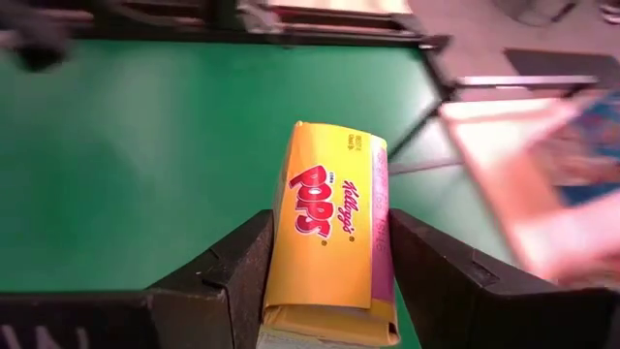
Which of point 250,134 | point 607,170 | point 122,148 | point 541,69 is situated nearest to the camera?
point 607,170

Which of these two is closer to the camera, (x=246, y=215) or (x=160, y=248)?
(x=160, y=248)

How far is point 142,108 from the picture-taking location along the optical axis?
14.78 inches

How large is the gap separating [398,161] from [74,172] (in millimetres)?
392

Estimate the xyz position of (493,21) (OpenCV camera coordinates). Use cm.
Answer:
(152.8, -123.6, 256.8)

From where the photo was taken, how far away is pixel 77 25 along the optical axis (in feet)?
1.269

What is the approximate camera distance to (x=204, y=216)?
337 millimetres

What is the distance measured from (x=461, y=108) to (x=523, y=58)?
2713 millimetres

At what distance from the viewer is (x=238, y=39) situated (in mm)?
464

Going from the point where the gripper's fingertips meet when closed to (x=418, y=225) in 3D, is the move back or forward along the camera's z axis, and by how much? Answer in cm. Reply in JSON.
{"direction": "back", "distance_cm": 2.0}

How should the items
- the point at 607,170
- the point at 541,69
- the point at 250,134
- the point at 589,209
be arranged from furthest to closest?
the point at 541,69 > the point at 250,134 > the point at 589,209 > the point at 607,170

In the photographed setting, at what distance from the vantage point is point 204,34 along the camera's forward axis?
1.449 feet

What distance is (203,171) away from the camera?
1.182 feet

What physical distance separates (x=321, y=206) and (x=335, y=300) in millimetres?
27

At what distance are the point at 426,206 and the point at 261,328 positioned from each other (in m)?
0.382

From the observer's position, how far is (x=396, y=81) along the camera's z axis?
529mm

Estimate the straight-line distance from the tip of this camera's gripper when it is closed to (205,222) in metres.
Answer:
0.257

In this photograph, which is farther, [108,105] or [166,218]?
[108,105]

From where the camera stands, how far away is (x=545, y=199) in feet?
0.931

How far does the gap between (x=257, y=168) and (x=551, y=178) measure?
306mm

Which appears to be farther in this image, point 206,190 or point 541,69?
point 541,69

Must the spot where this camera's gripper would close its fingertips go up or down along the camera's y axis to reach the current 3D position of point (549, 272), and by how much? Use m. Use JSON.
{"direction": "down", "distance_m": 0.062}

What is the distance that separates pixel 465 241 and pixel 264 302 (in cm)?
40.4

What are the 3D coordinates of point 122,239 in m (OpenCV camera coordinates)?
(-0.180, 0.066, 0.304)

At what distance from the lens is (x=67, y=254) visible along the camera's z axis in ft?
0.937

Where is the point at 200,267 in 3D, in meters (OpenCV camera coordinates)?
(-0.023, 0.020, 0.067)

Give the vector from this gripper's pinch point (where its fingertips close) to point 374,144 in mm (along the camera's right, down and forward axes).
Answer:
(13, -28, 4)
